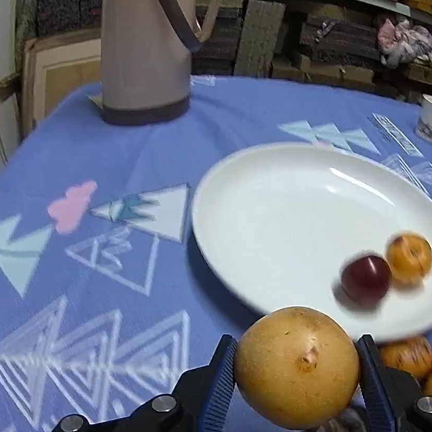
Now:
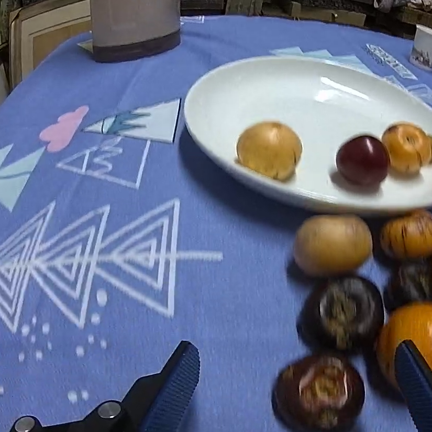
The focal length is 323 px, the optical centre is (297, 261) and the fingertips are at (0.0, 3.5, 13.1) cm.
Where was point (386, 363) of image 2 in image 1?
out of view
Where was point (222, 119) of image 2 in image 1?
[230, 222]
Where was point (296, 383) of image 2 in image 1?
out of view
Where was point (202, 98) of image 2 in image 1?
[210, 196]
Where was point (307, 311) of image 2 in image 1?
out of view
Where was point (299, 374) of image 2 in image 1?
out of view
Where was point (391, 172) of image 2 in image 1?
[393, 286]
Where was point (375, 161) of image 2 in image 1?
[377, 281]
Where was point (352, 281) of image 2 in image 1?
[347, 411]
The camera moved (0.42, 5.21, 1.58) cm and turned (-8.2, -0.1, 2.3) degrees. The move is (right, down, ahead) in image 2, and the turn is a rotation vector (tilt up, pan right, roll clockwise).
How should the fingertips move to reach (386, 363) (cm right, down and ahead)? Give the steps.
Same point in image 1: out of view, so can't triangulate
Depth by eye: about 14.5 cm
Right of the camera: about 4.3 cm
Down from the camera: about 4.9 cm
From the fingertips = (right, down, depth) - fingertips = (4.3, 4.9, 14.5) - (0.0, 3.5, 13.1) = (4.3, 1.4, 1.4) cm
Between the fingers? maybe
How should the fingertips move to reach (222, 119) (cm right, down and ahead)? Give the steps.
Same point in image 1: (230, 222)
Lens distortion: too large to triangulate
Depth by eye: about 26.4 cm
Right of the camera: about -6.7 cm
Down from the camera: about -12.8 cm
From the fingertips = (right, down, depth) - fingertips = (-6.7, -12.8, 26.4) - (0.0, 3.5, 13.1) = (-6.7, -16.3, 13.3) cm
Between the fingers? no
